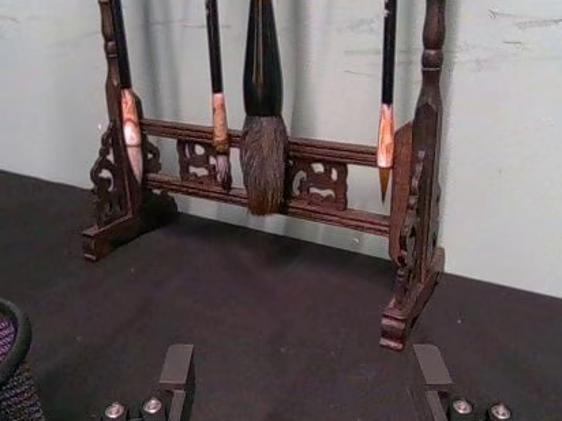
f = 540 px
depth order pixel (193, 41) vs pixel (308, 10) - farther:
Pixel (193, 41)
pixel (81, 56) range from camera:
0.528 meters
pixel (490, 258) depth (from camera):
0.376 meters
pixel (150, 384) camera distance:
0.299 meters
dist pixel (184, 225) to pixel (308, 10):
0.222 meters
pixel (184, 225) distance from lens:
0.493 meters
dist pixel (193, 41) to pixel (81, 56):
0.151 meters
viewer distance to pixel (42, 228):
0.499 meters
